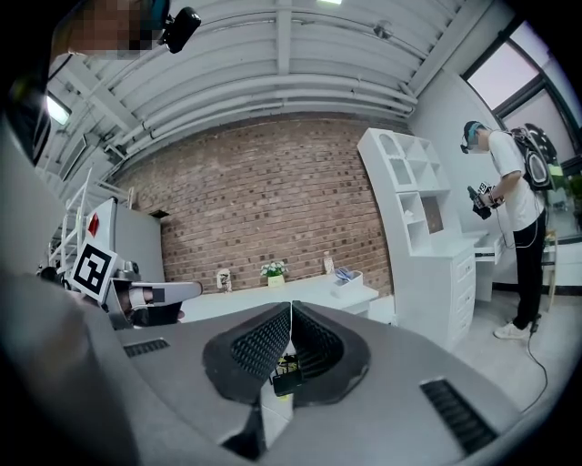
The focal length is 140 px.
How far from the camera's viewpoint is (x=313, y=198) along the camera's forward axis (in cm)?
116.4

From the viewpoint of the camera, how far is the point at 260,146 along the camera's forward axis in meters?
1.202

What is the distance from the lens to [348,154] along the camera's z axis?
1.242 m

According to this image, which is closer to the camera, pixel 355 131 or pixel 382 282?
pixel 382 282

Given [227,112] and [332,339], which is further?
[227,112]

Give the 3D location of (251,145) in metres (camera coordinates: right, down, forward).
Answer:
(-0.404, -0.886, 1.201)

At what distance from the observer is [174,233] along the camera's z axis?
3.490 ft

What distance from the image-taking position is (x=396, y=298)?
3.362 feet

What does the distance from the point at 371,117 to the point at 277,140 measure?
1.356 meters

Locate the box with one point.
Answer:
[348, 278]

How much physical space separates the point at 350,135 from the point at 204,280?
2083 millimetres

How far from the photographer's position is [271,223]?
1122 mm

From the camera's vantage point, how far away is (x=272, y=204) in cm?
114.1

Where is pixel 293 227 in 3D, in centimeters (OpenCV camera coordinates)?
(1.0, -5.1, 112.7)

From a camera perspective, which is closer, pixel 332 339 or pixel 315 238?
pixel 332 339

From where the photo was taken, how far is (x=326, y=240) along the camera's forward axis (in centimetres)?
112.8

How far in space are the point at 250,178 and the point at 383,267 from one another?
4.794 feet

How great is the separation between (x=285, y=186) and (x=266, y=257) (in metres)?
0.627
